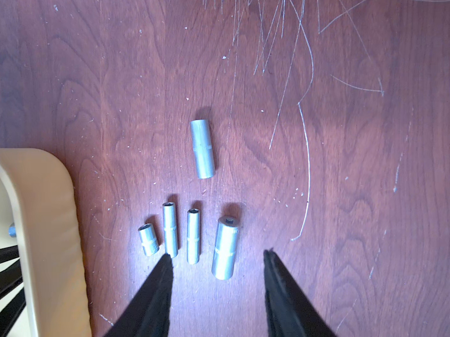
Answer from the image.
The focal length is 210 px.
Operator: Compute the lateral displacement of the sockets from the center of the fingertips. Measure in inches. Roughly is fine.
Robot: Left 1 inch
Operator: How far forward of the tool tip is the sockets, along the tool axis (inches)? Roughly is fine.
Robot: 3 inches
